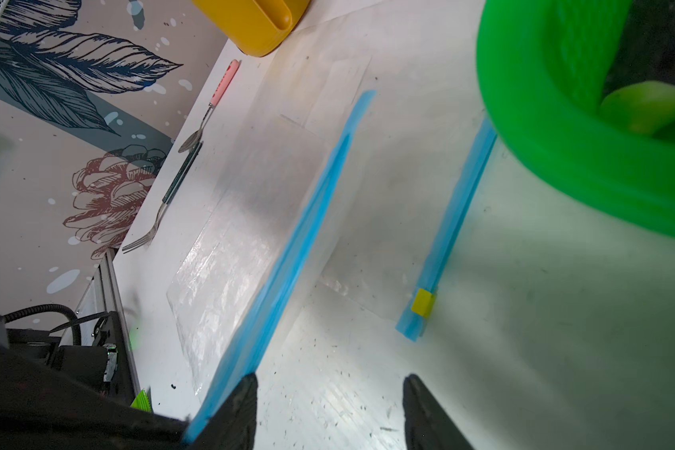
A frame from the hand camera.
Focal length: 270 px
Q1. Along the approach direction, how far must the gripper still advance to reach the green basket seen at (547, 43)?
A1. 38 mm

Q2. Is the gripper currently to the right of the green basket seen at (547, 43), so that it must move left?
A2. No

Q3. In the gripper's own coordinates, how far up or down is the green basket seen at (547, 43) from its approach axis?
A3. Up by 101 mm

